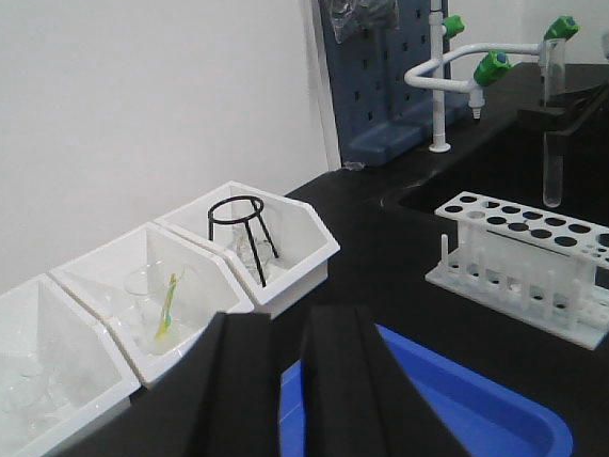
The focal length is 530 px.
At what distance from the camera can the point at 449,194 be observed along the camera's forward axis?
3.502 ft

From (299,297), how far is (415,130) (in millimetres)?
539

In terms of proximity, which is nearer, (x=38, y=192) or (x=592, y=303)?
(x=592, y=303)

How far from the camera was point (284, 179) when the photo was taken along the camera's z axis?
1036 millimetres

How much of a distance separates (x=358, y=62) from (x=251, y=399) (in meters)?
1.047

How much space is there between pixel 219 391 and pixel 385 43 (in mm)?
1111

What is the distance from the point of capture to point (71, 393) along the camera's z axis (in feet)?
2.047

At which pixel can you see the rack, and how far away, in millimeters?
[535, 257], 628 millimeters

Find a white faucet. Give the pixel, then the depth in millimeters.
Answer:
[449,83], 895 millimeters

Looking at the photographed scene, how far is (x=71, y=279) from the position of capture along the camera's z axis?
70.9 cm

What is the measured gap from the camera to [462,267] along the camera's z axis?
69.5 centimetres

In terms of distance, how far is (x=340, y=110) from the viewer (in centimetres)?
105.8

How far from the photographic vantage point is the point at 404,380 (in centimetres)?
9.2

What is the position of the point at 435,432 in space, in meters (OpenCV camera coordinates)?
(0.020, 0.030, 0.081)

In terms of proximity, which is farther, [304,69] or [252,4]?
[304,69]

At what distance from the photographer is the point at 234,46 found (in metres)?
0.875

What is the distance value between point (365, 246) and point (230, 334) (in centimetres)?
74.2

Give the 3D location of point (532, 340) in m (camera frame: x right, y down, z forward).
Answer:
(0.261, 0.127, 0.616)

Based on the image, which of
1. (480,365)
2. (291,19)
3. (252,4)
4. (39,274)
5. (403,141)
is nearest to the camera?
(480,365)
